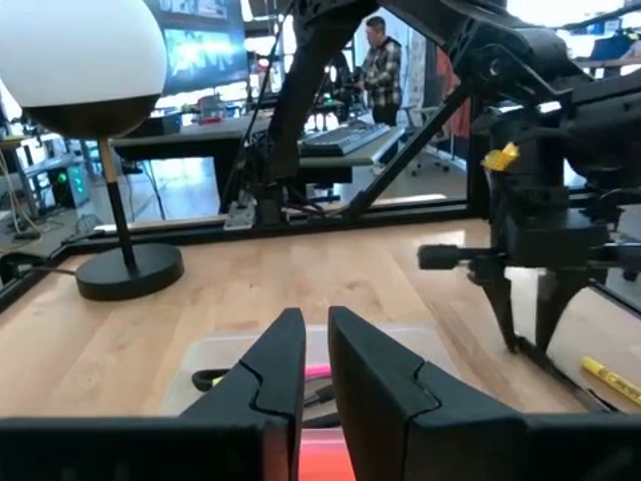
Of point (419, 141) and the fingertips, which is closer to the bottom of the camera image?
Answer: the fingertips
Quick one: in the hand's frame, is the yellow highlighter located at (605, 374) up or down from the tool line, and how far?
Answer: down by 16.2 cm
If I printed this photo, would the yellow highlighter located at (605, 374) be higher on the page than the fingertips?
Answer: no
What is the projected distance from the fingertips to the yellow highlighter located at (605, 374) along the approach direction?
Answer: around 19.5 cm
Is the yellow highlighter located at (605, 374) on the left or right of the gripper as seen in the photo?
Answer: right
